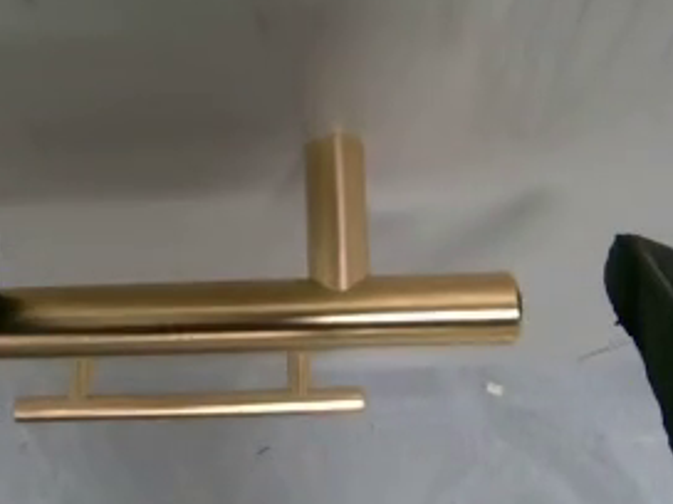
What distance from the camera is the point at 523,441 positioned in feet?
1.715

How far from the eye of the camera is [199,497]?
19.71 inches

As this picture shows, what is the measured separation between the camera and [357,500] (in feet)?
1.665

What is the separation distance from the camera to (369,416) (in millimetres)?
518

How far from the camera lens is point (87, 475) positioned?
1.637 ft

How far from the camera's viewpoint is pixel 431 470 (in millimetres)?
514

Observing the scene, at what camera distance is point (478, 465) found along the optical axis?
51.7cm

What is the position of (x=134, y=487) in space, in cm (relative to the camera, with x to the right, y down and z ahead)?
(-12.9, 15.1, 49.9)

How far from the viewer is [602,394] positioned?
1.747ft

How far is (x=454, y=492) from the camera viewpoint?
20.17 inches
